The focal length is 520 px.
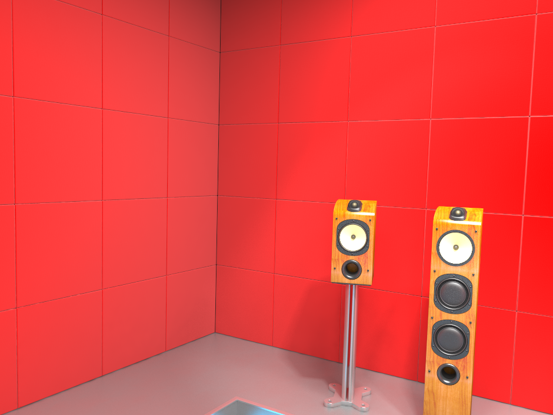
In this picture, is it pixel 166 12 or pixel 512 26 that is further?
pixel 166 12

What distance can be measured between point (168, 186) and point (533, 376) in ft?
7.65

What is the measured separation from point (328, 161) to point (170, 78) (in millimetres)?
1113

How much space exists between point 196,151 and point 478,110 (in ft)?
5.85

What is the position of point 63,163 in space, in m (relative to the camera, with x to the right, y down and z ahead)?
(-1.09, -0.22, 2.68)

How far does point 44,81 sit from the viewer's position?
8.41 ft

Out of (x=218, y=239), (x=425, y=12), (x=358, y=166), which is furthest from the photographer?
(x=218, y=239)

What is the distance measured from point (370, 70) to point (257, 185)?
3.47 ft

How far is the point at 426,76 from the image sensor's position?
2884 millimetres

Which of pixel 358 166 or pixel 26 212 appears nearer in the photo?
pixel 26 212

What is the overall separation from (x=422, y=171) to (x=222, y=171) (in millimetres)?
1432

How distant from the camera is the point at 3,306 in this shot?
2.46 meters

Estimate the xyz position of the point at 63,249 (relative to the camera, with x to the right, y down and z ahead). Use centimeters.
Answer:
(-110, 22, 271)

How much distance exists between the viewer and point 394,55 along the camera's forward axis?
2.98m

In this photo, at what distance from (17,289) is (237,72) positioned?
1959 millimetres

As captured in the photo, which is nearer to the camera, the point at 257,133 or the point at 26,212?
the point at 26,212

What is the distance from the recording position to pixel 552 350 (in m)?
2.60

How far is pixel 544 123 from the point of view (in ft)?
8.46

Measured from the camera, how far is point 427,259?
9.60 ft

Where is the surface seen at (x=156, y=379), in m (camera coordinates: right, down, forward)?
(-0.67, 0.97, 2.93)

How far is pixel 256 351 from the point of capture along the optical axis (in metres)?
3.44

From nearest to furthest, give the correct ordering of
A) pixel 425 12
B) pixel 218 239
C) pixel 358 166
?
pixel 425 12 → pixel 358 166 → pixel 218 239

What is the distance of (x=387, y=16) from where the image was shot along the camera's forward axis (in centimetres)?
299
